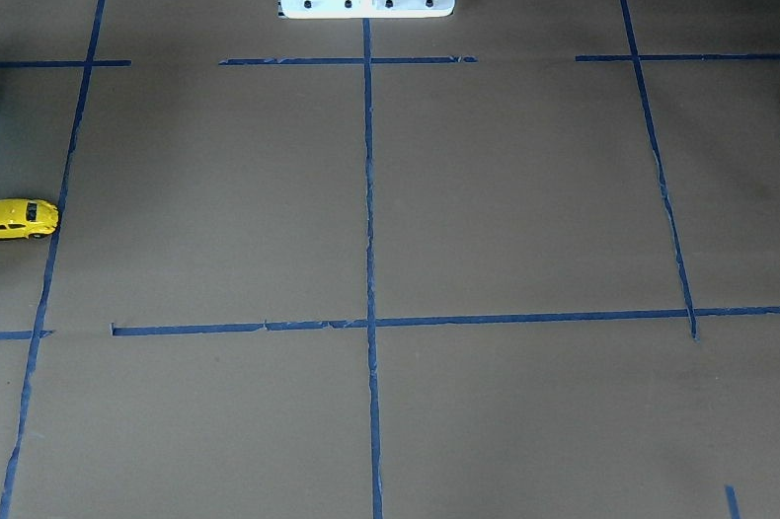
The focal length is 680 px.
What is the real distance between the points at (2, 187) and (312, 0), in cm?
49.7
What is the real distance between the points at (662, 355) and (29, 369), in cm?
75.3
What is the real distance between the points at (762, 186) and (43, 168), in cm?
96.6
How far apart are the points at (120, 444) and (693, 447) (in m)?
0.651
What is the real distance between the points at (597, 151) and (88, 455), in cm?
74.3
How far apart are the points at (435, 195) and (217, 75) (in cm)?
36.2
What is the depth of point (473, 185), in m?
0.918
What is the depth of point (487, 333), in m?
0.834
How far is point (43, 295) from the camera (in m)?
0.832
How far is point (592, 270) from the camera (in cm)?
87.7
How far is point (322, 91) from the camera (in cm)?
96.8
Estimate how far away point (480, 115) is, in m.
0.966
